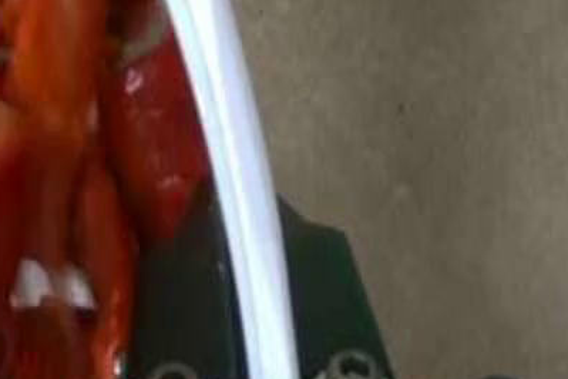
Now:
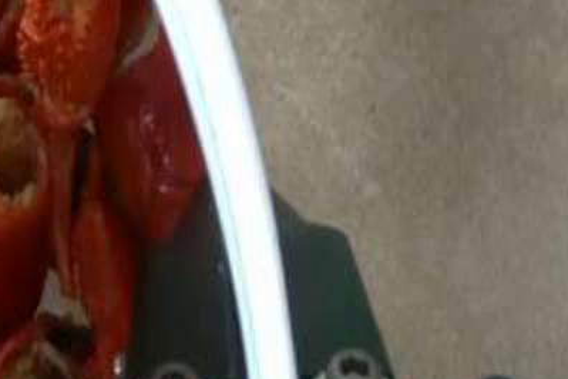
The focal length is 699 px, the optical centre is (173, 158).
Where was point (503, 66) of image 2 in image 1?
[535, 62]
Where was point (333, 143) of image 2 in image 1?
[361, 145]
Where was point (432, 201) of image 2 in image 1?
[464, 202]
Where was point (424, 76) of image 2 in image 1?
[454, 75]
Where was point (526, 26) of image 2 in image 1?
[558, 21]
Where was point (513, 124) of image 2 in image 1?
[546, 121]
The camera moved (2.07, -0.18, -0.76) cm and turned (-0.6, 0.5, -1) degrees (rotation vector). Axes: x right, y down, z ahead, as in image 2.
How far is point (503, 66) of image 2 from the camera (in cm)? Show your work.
In image 1: (535, 62)
Lens distortion: small, but non-square pixels can throw off triangulation
Depth: about 64.4 cm
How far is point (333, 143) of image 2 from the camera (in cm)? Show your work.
In image 1: (361, 145)
Lens distortion: small
Corrected for the turn = (361, 145) rotated by (0.6, -0.5, 1) degrees = (355, 141)
Parallax in x = 355 - 333 = 22 px
Pixels from centre = 355 - 173 = 182 px
Depth = (focal length * move right - pixels from centre * move ahead) / parallax = (699 * 2.07 - 182 * (-0.76)) / 22 = (1446.93 - (-138.32)) / 22 = 1585.25 / 22 = 72.1 cm
